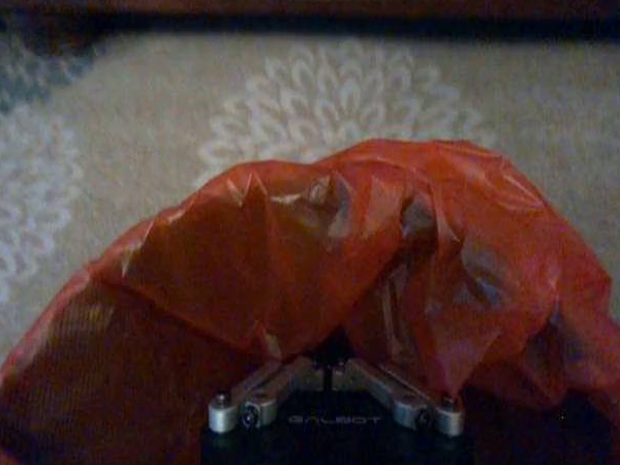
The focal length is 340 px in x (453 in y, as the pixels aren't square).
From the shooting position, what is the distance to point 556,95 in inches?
21.40

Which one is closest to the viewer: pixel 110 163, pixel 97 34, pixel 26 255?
pixel 26 255

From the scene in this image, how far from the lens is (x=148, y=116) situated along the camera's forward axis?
1.804 ft

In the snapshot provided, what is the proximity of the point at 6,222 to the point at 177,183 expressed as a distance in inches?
9.31

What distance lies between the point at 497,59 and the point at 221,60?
1.591ft

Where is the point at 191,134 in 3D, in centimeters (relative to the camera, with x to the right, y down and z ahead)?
(-18.6, -11.5, 52.8)

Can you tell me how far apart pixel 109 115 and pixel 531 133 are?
2.196ft

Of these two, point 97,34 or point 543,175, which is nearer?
point 543,175

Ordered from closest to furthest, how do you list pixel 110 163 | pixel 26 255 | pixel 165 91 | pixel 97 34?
pixel 26 255, pixel 110 163, pixel 165 91, pixel 97 34

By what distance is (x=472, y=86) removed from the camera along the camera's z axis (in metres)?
0.561

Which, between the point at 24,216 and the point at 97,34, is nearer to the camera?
the point at 24,216

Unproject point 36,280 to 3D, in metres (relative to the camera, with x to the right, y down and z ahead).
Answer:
(-0.350, 0.046, 0.423)

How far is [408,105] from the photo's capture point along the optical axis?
21.59 inches

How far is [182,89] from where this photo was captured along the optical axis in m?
0.575

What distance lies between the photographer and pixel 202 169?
0.496m

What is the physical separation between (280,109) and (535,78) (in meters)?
0.426

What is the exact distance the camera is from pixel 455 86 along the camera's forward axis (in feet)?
1.847

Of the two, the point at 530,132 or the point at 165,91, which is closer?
the point at 530,132

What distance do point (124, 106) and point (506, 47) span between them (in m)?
0.665

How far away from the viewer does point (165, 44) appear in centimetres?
63.2

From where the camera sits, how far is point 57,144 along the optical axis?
20.72 inches

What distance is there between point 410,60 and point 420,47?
0.111ft

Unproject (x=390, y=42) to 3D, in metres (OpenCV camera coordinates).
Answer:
(0.146, -0.259, 0.619)
